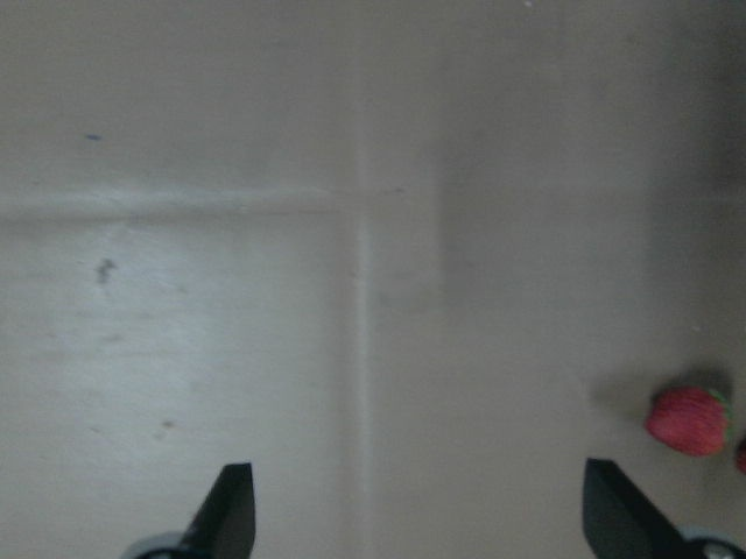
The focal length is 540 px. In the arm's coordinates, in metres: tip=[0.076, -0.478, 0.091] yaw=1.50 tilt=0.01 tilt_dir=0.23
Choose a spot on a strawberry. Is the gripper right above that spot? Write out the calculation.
Strawberry: at (690, 416)
Where the gripper would land: (401, 379)
Gap right in the picture ≈ 0.135 m
Gap up in the picture ≈ -0.019 m
Picture right, in the arm's axes = (cos(yaw), sin(yaw)) = (cos(1.50), sin(1.50)) = (0.071, 0.997)
Picture up, in the arm's axes = (-sin(yaw), cos(yaw)) = (-0.997, 0.071)
Move = gap right × picture right + gap up × picture up = 0.135 × (0.071, 0.997) + (-0.019) × (-0.997, 0.071) = (0.029, 0.133) m
New position = tip + move = (0.076, -0.478) + (0.029, 0.133) = (0.105, -0.345) m
Distance to move = √(0.029² + 0.133²) = 0.136 m
Lined up (within 0.02 m)? 0.136 ≥ 0.02, so no
